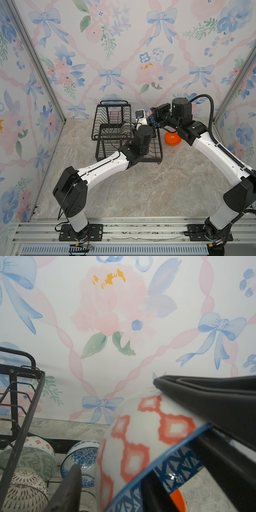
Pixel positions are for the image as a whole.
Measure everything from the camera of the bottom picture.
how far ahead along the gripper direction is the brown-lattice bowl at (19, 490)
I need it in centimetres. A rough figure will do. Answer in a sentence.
The remaining forward travel before the fingers are even with the brown-lattice bowl at (19, 490) is 9 cm.

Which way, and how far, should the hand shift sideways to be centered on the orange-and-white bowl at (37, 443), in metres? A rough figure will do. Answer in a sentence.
The side offset from the fingertips to the orange-and-white bowl at (37, 443) works out to 0.14 m left.

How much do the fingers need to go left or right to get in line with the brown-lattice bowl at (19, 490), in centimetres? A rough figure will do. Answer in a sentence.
Measured left/right from the fingertips, the brown-lattice bowl at (19, 490) sits 14 cm left.

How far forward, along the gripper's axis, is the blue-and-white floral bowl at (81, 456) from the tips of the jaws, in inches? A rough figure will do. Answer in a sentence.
Looking down the gripper's axis, the fingertips are behind the blue-and-white floral bowl at (81, 456) by 9 in.

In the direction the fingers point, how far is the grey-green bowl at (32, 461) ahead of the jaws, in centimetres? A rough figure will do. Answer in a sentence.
Only counting the approach direction, the grey-green bowl at (32, 461) is forward of the fingertip plane by 15 cm.

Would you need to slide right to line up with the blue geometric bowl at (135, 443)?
Yes.

